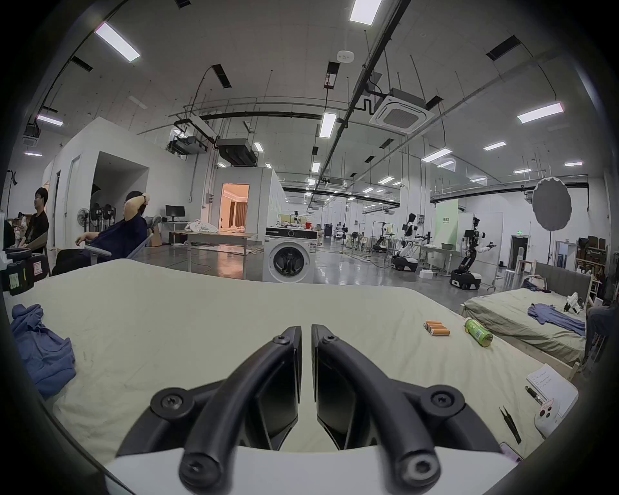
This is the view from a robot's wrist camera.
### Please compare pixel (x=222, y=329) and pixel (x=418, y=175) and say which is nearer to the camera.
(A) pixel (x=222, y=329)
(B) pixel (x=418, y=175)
A

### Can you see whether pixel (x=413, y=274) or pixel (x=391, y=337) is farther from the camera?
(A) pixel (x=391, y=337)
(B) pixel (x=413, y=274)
B

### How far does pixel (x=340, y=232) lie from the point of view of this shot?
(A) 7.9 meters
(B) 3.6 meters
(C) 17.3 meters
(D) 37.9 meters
A

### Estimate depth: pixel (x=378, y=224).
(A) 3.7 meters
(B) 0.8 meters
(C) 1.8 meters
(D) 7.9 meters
D

